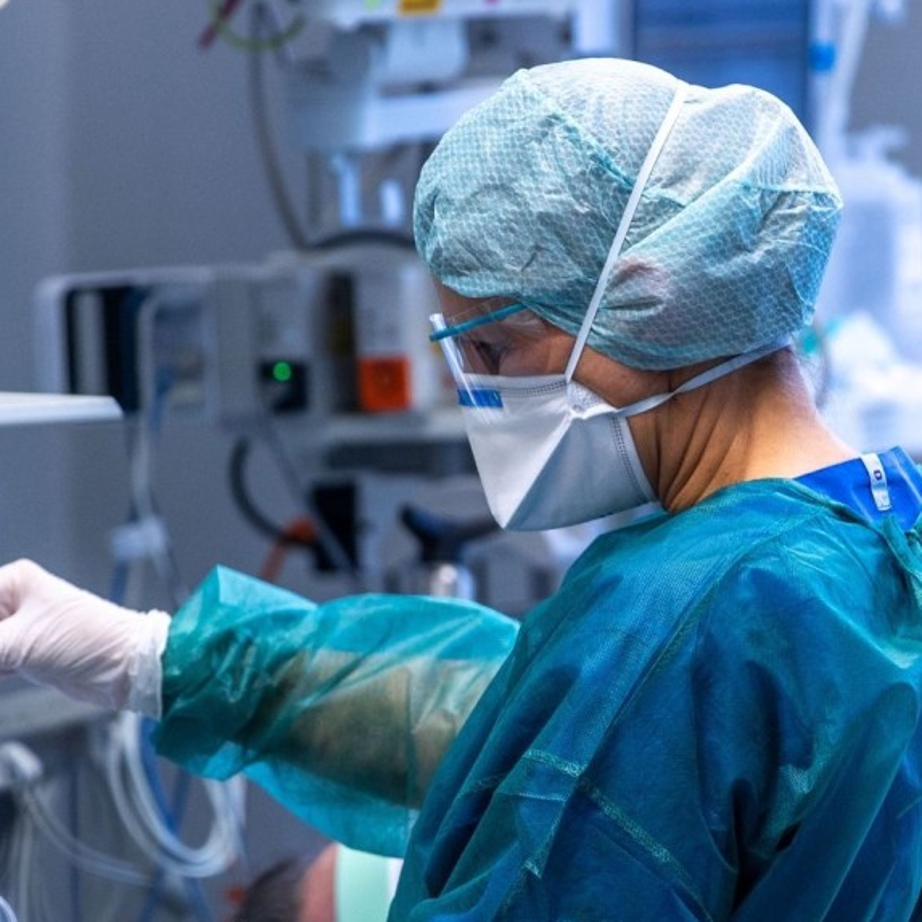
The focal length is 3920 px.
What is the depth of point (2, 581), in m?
2.85
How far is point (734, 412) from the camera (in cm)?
253.1
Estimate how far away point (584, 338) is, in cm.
250.7
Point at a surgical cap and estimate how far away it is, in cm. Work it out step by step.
Pixel: (681, 229)
Endpoints: (422, 172), (829, 242)
Span in the image = sqrt((829 - 422)**2 + (242 - 172)**2) = 413 px
True span ~ 26.3 cm
Distance = focal length * true span / span in the image = 3920 * 26.3 / 413 = 249.6 cm
